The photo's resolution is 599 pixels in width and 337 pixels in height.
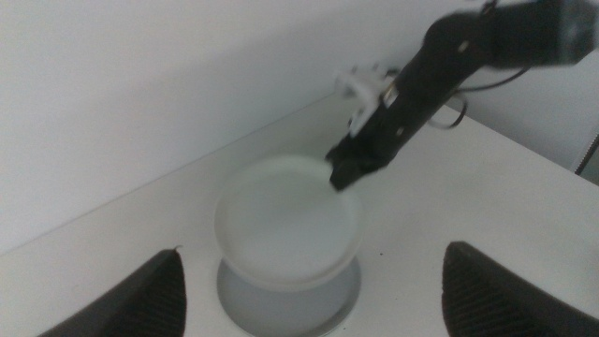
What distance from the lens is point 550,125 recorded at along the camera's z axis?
0.853 m

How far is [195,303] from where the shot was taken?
1.779 ft

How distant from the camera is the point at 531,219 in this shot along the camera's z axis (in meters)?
0.630

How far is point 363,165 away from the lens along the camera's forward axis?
47.5cm

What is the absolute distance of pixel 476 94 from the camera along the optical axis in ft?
3.160

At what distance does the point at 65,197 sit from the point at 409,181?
1.718 feet

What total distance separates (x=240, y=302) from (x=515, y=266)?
0.369m

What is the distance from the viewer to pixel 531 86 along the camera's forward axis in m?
0.841

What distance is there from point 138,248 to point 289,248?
0.240m

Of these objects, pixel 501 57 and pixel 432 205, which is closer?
pixel 501 57

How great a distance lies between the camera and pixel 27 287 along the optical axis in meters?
0.566

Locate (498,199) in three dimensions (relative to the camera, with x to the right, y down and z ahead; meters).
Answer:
(0.301, 0.045, 0.659)

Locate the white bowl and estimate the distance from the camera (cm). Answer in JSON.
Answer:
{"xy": [284, 225], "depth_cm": 53.7}

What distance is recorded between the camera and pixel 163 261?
10.6 cm

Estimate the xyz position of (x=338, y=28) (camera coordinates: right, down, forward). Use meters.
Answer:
(0.064, -0.267, 0.796)

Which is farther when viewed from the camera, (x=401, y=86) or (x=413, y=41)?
(x=413, y=41)

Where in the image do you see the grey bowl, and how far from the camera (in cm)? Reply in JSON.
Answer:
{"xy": [280, 307], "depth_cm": 53.1}

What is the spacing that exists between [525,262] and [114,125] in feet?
1.969

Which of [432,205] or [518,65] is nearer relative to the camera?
[518,65]
